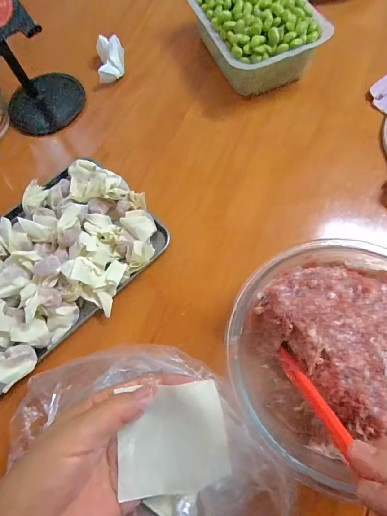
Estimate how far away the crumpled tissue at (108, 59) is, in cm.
41.0
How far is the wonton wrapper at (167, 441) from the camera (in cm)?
22.1
